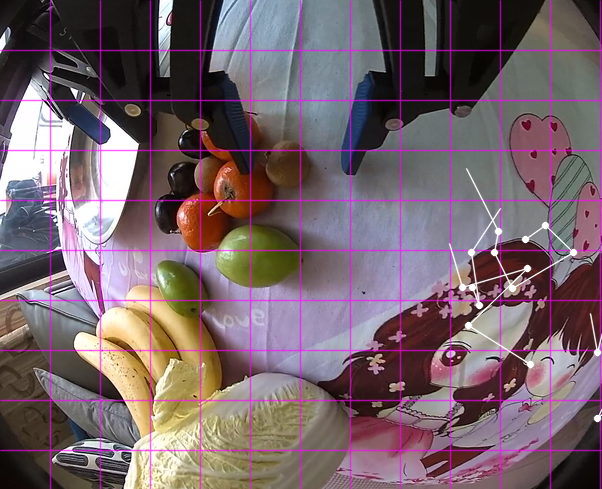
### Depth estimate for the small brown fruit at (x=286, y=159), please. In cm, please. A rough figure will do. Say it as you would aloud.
twelve centimetres

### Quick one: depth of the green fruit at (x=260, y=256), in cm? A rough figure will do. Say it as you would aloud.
thirteen centimetres

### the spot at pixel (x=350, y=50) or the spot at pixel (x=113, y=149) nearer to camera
the spot at pixel (x=350, y=50)

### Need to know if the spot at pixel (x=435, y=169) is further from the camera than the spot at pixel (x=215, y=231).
no

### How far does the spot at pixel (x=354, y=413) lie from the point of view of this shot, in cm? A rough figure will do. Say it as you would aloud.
eighteen centimetres

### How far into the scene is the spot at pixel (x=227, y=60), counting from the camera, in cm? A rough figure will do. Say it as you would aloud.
thirteen centimetres

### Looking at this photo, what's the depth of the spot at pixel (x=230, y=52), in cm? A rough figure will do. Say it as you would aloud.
thirteen centimetres

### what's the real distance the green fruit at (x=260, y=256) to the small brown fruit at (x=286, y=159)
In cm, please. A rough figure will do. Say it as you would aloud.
six centimetres

